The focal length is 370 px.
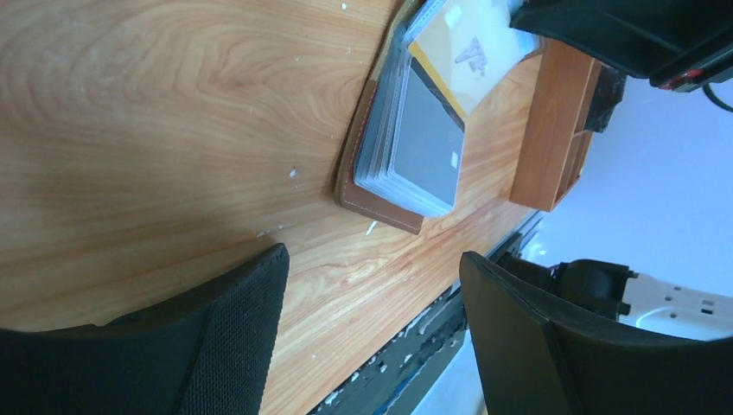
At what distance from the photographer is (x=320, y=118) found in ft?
0.486

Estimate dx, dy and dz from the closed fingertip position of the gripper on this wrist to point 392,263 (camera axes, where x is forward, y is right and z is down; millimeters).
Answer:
(91, 13, 15)

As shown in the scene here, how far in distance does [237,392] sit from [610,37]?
0.764 ft

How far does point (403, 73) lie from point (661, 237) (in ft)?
2.286

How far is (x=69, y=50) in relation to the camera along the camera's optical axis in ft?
0.260

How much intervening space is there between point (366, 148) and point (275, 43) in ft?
0.189

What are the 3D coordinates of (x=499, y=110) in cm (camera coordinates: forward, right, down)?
(32.9, 11.2, -8.9)

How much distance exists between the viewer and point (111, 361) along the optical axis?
5.3cm

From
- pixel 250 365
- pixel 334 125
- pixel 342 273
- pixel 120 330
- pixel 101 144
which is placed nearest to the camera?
pixel 120 330

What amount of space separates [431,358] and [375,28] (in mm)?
309

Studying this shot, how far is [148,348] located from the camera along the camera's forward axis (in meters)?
0.061

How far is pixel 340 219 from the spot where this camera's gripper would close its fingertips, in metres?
0.036

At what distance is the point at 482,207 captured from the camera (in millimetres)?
374

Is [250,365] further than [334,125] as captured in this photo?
No

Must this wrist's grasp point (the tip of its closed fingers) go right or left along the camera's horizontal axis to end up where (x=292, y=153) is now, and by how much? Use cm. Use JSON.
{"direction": "left", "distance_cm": 3.0}

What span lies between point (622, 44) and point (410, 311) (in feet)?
0.713

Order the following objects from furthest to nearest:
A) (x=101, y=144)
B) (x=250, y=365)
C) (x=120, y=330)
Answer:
(x=250, y=365), (x=101, y=144), (x=120, y=330)

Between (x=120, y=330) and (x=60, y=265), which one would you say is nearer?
(x=120, y=330)

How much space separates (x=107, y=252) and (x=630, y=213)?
2.551 feet

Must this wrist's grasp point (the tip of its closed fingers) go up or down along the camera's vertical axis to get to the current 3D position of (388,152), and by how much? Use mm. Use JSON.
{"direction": "up", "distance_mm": 44}

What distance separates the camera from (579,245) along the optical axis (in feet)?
2.384

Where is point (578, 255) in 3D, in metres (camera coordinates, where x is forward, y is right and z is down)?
(0.731, 0.405, 0.087)

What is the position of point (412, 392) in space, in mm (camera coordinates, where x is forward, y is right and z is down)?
(346, 37, 169)

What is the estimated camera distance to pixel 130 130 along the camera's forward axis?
9.3 cm

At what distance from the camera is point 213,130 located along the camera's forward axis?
0.112 metres

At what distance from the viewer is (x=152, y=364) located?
0.205 feet

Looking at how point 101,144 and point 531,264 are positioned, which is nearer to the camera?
point 101,144
